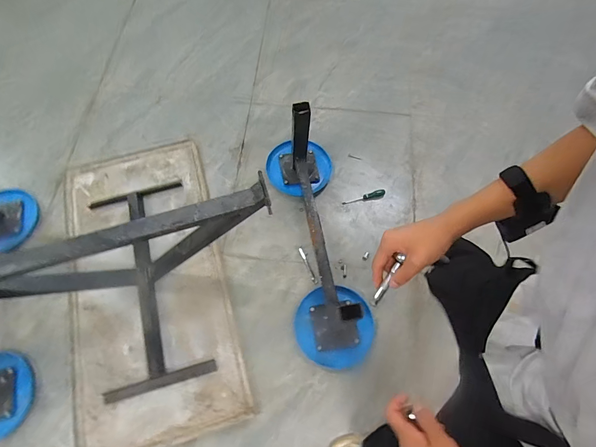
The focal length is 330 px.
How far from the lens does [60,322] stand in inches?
48.89

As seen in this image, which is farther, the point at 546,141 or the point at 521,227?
the point at 546,141

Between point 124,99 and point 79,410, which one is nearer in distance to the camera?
point 79,410

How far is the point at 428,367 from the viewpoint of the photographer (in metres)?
1.181

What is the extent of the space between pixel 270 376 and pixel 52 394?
76.8cm

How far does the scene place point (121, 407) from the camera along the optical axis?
44.03 inches

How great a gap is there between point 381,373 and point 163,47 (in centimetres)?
177.2

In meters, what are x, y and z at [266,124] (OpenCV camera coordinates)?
(-0.152, -0.483, 1.584)

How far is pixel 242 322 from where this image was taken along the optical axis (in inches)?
48.72

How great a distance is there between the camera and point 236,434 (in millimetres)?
1096

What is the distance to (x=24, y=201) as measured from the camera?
1.420 meters

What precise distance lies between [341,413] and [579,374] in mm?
1030

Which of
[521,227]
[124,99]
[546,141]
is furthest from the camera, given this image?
[124,99]

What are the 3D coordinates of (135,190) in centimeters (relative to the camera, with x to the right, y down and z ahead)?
(-72.9, -15.0, 146.7)

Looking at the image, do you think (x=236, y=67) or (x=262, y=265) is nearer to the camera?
(x=262, y=265)

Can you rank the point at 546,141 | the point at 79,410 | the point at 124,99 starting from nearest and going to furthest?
the point at 79,410 < the point at 546,141 < the point at 124,99

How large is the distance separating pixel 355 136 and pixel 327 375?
103.8cm

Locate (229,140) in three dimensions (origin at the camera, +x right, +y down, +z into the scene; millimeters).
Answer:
(-324, -394, 1546)

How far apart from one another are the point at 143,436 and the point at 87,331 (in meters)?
0.436

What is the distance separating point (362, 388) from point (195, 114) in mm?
1474

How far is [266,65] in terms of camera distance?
68.05 inches

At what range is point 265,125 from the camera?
1582mm

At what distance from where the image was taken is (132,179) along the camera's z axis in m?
1.467
